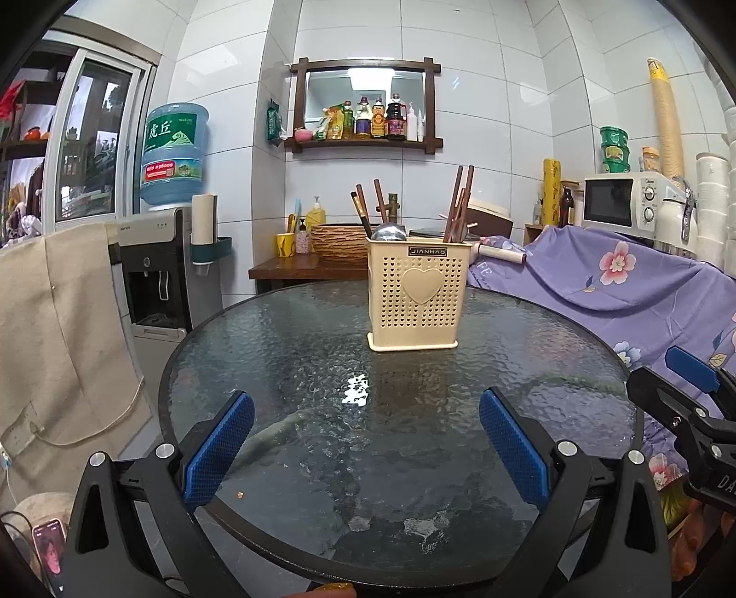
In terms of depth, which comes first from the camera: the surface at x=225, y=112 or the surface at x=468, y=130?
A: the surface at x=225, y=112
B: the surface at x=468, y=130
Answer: A
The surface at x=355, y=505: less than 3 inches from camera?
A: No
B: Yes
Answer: A
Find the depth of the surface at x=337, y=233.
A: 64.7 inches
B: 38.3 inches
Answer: B
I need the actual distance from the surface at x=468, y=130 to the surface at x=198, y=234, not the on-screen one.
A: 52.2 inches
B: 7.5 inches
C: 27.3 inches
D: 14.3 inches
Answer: A
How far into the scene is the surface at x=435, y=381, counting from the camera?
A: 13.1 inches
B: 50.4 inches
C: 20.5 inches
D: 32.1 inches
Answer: A
